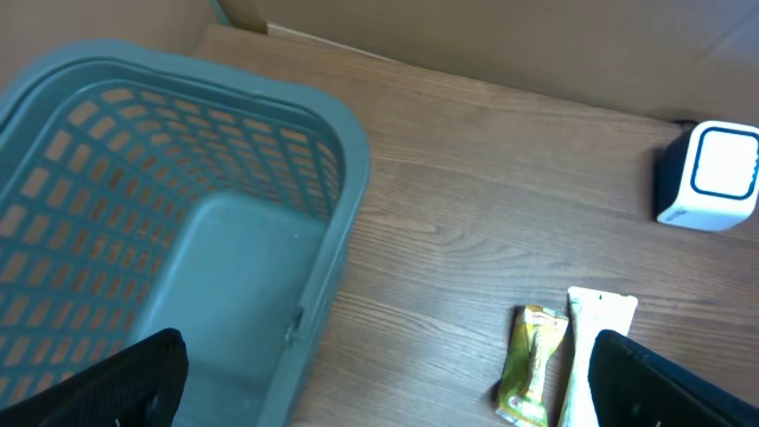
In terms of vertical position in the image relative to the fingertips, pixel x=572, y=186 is further up.
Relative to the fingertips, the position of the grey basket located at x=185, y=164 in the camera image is higher.
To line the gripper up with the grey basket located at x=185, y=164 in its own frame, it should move 236 millimetres to the left and 76 millimetres down.
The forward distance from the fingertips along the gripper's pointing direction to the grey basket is 368 millimetres.
